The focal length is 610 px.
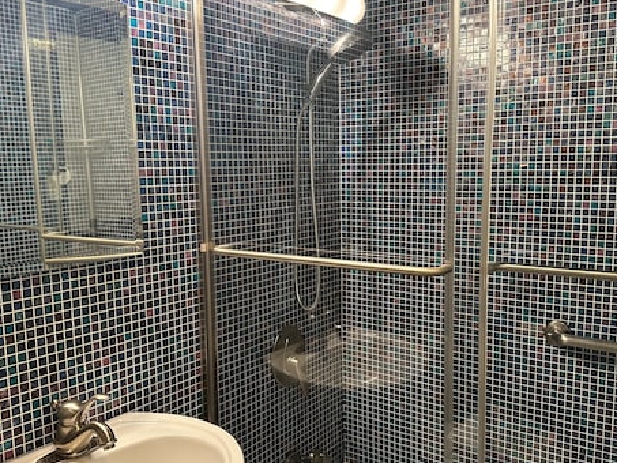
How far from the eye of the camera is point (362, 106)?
1.62m

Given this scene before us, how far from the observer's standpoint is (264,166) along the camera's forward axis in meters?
1.75

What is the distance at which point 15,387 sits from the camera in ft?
4.40

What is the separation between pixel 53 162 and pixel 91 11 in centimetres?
37

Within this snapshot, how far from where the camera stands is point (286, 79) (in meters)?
1.69

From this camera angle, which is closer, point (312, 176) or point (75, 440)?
point (75, 440)

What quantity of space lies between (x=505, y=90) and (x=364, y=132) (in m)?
0.57

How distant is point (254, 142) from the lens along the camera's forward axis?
1.75 m

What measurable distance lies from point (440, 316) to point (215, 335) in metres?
0.69

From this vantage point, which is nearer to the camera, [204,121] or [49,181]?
[49,181]

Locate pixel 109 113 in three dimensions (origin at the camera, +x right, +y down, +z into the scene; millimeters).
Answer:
(-487, -288, 1509)

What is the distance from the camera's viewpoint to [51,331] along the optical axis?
1397 mm

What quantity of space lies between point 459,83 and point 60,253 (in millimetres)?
1017

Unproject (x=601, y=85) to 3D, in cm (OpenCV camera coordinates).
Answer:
(87, -44, 181)

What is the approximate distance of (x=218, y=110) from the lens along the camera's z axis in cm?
177

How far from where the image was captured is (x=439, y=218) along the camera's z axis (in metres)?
1.48

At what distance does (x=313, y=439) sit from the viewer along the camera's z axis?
1.81m

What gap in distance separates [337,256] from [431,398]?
448 mm

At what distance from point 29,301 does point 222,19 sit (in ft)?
3.01

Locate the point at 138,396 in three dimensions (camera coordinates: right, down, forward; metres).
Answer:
(-0.45, 0.44, 1.61)
